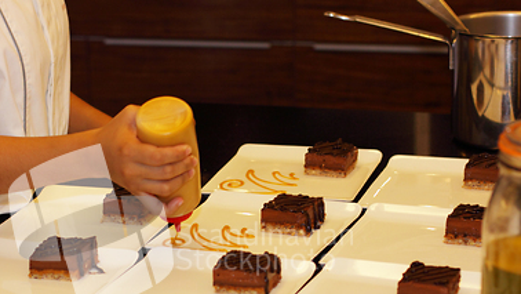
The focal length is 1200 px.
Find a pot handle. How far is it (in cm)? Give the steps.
Pixel: (396, 29)
Endpoints: (325, 11), (451, 46)
Apparent size = sqrt((451 - 325)^2 + (46 - 11)^2) = 131 px
Real size: about 16.3 cm
Distance from the camera = focal length * real size / apparent size = 1200 * 16.3 / 131 = 149.3 cm
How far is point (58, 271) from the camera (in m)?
1.236
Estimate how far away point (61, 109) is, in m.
1.570
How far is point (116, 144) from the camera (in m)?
1.210
